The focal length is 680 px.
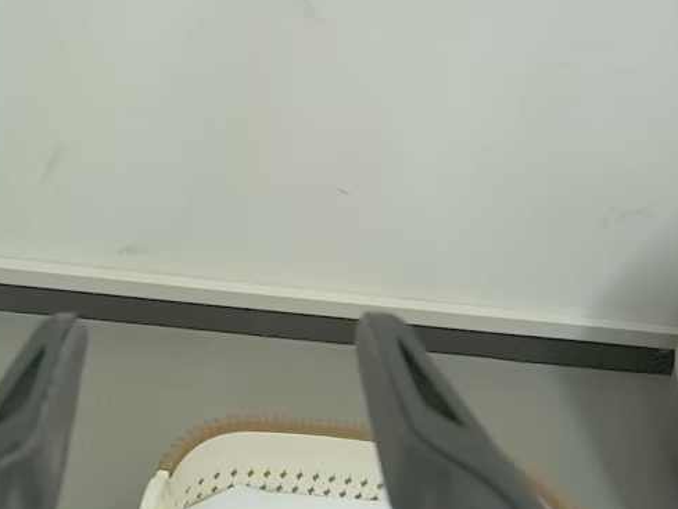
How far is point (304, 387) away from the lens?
72.8cm

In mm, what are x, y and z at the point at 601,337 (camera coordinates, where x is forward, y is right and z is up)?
(844, 296, -97)

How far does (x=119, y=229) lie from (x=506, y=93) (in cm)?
38.6

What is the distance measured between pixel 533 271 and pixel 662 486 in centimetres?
25.6

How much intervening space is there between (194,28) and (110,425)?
1.227ft

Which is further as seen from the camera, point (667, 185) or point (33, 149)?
point (667, 185)

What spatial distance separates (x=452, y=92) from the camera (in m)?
0.638

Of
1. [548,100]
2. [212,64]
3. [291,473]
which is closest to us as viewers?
[291,473]

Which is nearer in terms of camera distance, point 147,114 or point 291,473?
point 291,473

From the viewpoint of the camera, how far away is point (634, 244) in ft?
2.557

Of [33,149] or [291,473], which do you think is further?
[33,149]

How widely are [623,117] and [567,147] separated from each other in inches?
2.06

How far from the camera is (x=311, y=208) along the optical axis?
69.0cm

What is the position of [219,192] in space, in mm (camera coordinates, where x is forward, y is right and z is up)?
(661, -117, 62)

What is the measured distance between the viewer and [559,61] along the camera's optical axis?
63.8 cm

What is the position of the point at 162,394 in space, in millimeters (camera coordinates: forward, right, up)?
(670, -178, -144)

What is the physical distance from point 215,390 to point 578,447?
0.392 m

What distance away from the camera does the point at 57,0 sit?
528mm

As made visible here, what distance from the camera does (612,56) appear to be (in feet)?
2.105

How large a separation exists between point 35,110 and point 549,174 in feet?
1.612

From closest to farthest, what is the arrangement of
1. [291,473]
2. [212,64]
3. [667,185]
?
[291,473] → [212,64] → [667,185]

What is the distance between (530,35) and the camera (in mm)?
617

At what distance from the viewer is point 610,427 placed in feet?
2.651
